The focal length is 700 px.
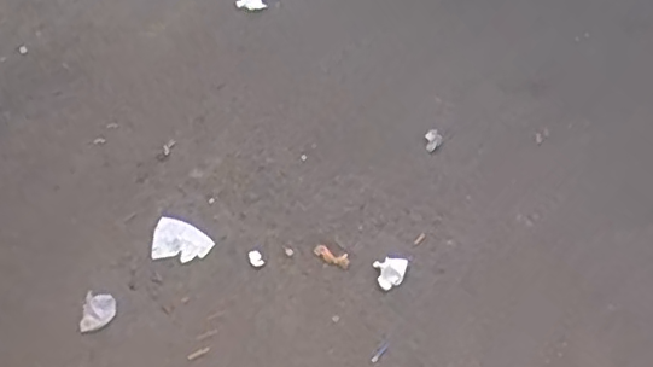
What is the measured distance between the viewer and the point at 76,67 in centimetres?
183.2

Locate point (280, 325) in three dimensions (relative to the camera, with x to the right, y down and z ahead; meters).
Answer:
(-0.093, 0.287, 1.424)

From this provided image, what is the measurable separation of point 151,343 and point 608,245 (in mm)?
1172

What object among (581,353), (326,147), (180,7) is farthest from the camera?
(180,7)

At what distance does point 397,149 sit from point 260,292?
516mm

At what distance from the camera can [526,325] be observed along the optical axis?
1465 mm

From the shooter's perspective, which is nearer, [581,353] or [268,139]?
[581,353]

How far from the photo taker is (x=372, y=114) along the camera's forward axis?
1780mm

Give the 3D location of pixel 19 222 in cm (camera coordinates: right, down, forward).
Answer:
(-67.8, 8.7, 158.5)

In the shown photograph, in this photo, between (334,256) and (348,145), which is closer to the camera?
(334,256)

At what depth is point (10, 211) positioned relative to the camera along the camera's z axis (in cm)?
160.6

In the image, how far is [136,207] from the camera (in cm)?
160.1

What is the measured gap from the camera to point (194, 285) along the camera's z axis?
1.466 metres

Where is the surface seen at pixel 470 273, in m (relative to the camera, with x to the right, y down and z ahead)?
(0.316, 0.198, 1.534)

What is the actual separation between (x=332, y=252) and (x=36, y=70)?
0.929m

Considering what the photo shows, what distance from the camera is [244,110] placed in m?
1.792

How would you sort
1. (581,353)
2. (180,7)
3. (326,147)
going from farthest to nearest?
(180,7)
(326,147)
(581,353)

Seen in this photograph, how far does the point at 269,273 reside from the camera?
4.916 ft

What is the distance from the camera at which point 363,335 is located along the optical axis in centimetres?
141.5

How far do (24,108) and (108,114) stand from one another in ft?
0.687

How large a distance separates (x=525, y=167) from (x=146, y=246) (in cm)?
94.0

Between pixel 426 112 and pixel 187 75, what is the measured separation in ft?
2.045

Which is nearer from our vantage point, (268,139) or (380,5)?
(268,139)
